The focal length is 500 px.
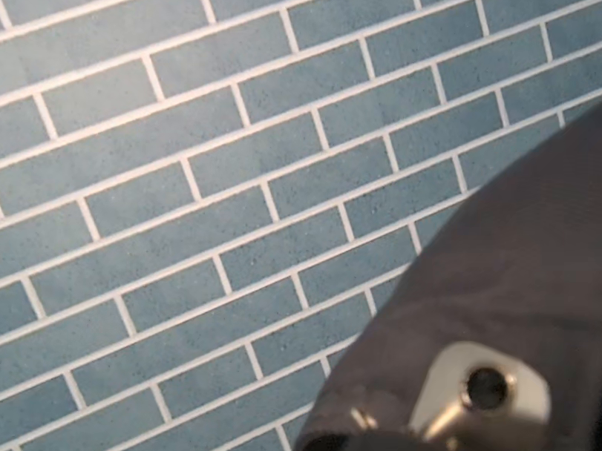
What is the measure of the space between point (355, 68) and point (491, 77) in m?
0.14

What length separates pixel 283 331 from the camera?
0.46m

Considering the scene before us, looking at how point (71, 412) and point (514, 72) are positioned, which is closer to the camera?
point (71, 412)

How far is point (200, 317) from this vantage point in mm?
439

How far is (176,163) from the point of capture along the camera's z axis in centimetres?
43.8

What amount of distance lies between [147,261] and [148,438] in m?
0.15

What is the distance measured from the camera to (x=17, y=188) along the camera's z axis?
39.7 cm

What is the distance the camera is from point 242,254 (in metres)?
0.45

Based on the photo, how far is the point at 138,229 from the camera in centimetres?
42.6

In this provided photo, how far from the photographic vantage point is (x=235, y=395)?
0.45 meters

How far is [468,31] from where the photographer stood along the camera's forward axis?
20.27 inches

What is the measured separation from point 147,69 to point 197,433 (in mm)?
301

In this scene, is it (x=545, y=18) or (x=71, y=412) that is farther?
(x=545, y=18)

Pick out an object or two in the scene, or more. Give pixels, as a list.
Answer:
- brass-coloured buckle [483, 395]

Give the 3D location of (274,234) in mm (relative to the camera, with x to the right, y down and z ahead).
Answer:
(-26, 12, 461)

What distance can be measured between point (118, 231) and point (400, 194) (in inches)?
10.39

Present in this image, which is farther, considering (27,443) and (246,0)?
(246,0)

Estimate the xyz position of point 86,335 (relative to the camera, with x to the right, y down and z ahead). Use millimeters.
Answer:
(-182, 89, 408)
